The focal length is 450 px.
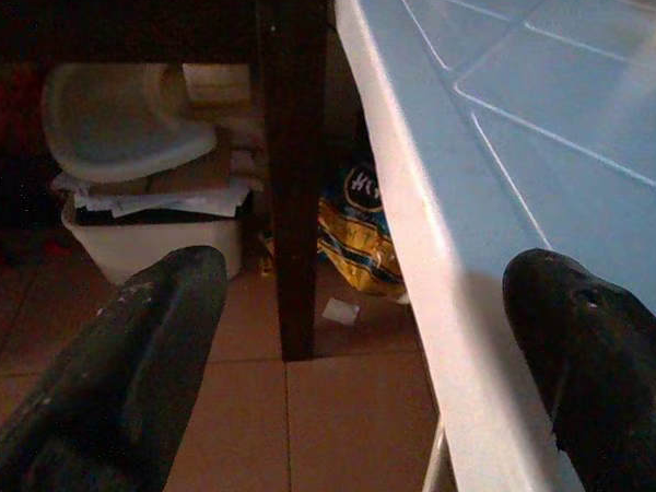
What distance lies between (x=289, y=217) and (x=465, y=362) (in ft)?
1.531

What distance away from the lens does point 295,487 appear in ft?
2.405

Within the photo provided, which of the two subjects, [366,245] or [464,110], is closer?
[464,110]

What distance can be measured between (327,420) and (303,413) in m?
0.045

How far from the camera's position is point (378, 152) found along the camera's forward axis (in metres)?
0.228

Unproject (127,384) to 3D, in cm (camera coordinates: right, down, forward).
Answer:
(-2.7, 1.9, 6.2)

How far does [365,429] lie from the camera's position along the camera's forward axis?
0.796m

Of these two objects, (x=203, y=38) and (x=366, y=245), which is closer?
(x=203, y=38)

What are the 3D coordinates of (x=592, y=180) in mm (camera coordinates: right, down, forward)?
(98, -24, 164)

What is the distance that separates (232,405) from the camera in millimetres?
810

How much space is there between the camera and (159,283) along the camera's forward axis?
0.252ft

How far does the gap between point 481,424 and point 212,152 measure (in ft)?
2.781

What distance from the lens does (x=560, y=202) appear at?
0.506 feet

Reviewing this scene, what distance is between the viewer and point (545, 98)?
207 millimetres

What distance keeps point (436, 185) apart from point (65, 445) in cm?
13.7

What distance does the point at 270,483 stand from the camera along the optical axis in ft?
2.406

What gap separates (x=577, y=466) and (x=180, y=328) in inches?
2.76

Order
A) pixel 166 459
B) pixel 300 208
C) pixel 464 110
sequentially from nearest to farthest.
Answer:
pixel 166 459 < pixel 464 110 < pixel 300 208

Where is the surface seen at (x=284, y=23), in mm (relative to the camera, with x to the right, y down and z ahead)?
(-37, -188, 379)

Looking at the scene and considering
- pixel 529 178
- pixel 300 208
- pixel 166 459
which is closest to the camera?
pixel 166 459

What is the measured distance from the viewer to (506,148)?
177 millimetres

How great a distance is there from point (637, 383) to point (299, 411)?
80.5 cm

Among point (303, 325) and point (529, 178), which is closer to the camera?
point (529, 178)
